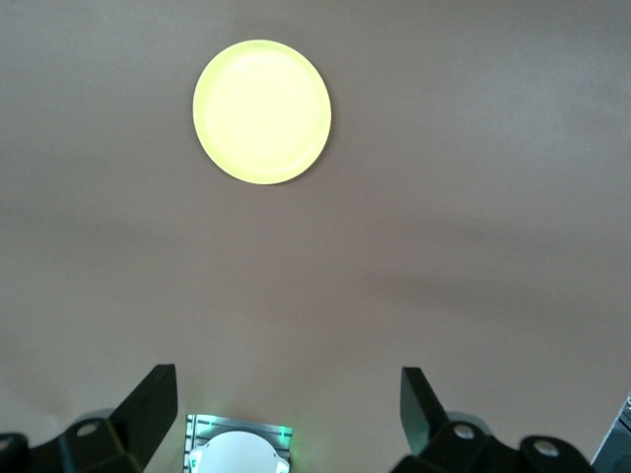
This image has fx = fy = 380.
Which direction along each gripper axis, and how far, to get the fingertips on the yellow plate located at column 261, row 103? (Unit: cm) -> left 6.2, up 20.0, forward 38.2
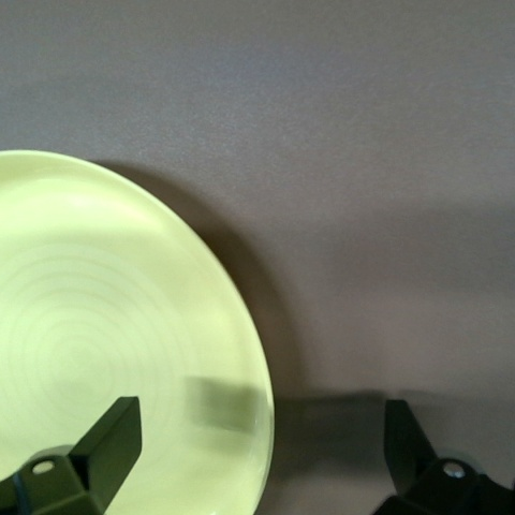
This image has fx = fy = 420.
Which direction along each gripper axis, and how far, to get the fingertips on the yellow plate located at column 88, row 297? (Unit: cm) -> left 7.2, up 4.4, forward 0.8
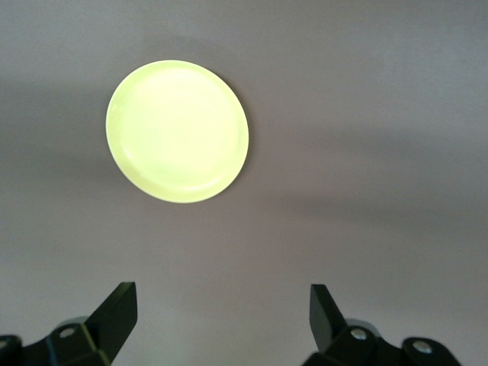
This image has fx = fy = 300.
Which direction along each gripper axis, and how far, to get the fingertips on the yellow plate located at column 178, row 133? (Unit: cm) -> left 7.7, up 10.0, forward 24.4
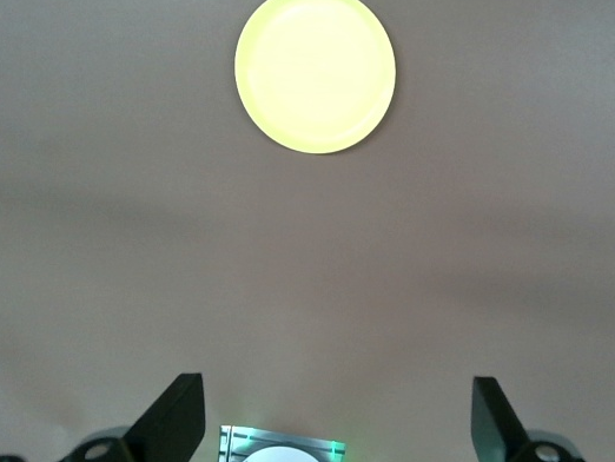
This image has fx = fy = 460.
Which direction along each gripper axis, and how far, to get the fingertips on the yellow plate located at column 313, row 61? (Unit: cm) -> left 5.5, up 20.4, forward 39.8
